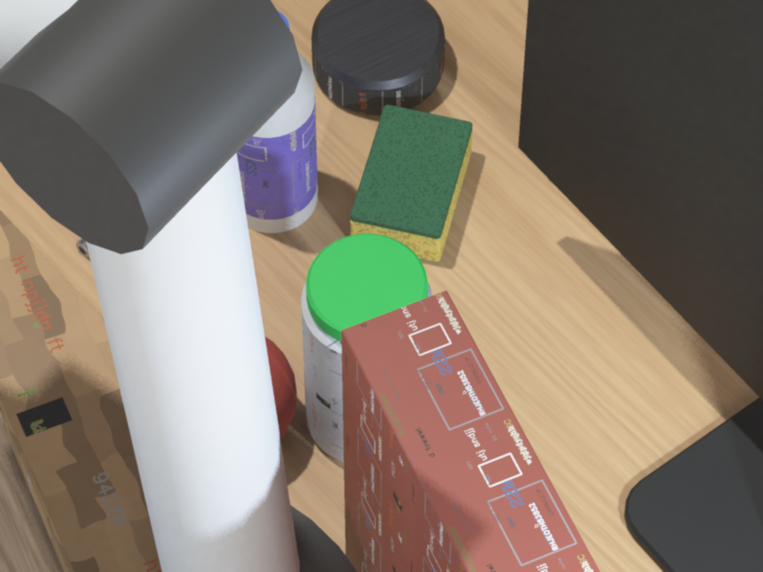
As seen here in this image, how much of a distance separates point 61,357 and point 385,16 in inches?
12.06

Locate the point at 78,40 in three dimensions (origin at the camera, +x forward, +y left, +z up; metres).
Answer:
(1.193, 0.121, 0.098)

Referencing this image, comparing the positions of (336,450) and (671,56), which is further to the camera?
(336,450)

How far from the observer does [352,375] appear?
1.480 metres

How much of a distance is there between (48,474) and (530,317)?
0.308 metres

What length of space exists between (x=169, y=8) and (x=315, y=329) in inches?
18.85

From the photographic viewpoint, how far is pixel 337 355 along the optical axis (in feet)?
5.430

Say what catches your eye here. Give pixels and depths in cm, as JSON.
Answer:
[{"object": "sponge", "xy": [413, 179], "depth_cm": 183.3}]

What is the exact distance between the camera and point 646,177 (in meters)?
1.656

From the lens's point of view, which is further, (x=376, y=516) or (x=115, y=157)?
(x=376, y=516)

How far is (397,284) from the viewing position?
5.421 feet

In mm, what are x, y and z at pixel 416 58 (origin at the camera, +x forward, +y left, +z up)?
(1880, -22, 144)

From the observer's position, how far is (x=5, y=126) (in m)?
1.218

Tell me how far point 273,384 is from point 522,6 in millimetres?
366

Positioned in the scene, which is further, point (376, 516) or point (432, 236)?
point (432, 236)

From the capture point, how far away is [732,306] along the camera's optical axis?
165.3 centimetres

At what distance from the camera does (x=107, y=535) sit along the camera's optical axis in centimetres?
173.7

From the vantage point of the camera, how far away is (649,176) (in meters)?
1.652
